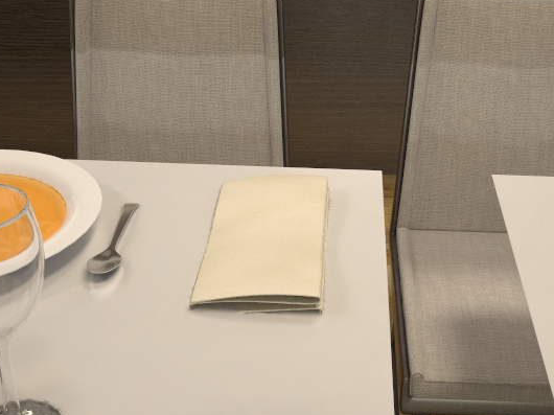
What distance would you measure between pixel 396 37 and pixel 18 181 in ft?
5.48

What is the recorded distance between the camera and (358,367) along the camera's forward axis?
0.92m

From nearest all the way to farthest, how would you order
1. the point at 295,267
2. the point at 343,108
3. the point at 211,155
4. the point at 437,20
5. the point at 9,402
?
the point at 9,402 → the point at 295,267 → the point at 437,20 → the point at 211,155 → the point at 343,108

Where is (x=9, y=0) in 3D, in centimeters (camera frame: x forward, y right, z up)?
(271, -77, 60)

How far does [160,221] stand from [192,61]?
1.73 ft

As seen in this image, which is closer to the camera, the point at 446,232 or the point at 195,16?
the point at 195,16

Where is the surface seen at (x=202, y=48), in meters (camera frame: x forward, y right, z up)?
(1.61, -0.13, 0.28)

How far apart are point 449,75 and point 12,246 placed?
105 centimetres

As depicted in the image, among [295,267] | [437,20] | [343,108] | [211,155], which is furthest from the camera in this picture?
[343,108]

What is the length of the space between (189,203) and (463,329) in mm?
501

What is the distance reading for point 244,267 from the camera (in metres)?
1.04

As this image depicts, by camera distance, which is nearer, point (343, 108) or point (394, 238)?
point (394, 238)

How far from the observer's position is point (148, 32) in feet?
5.28

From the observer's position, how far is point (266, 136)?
1.68 meters

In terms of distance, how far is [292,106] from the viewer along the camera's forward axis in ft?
9.21

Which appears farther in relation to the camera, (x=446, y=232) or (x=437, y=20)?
(x=446, y=232)

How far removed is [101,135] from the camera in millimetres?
1701

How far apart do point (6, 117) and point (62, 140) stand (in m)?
0.18

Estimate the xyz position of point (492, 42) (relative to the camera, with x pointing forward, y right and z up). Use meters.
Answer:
(1.57, 0.37, 0.29)

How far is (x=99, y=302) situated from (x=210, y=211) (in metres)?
0.22

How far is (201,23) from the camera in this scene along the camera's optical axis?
1.60m

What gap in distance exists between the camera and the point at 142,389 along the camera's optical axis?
897mm

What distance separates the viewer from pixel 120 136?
5.57ft
